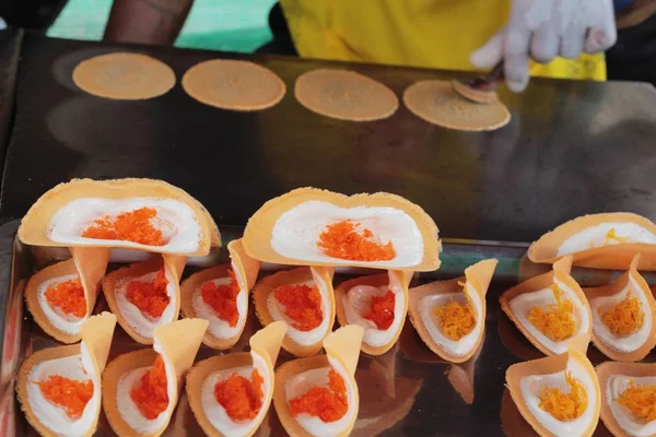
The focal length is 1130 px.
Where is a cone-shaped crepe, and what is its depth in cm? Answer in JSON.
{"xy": [121, 216], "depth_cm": 63.2}
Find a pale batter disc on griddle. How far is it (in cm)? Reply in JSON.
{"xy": [453, 107], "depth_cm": 91.6}
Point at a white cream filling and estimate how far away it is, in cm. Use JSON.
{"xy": [101, 208], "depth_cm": 63.7}
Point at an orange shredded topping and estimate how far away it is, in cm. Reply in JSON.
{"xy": [128, 227], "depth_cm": 62.4}
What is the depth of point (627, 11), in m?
1.014
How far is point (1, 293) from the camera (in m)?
0.600
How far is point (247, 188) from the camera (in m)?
0.782
